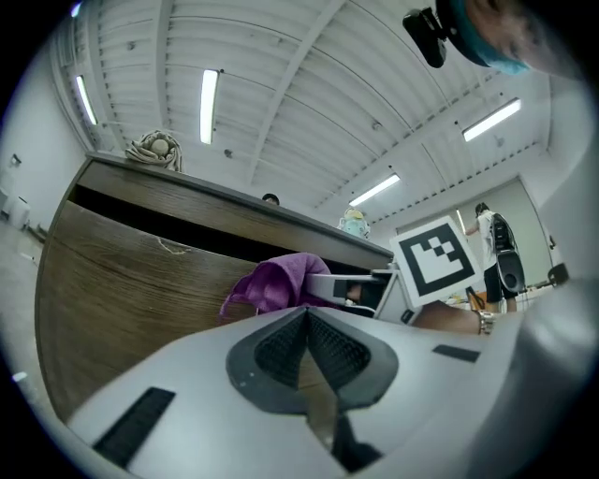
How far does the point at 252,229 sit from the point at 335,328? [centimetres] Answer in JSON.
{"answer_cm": 16.8}
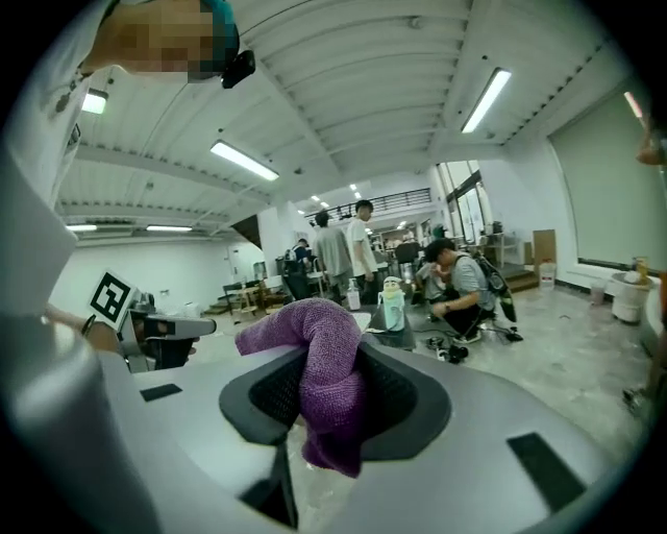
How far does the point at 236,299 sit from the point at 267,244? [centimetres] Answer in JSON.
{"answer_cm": 188.6}
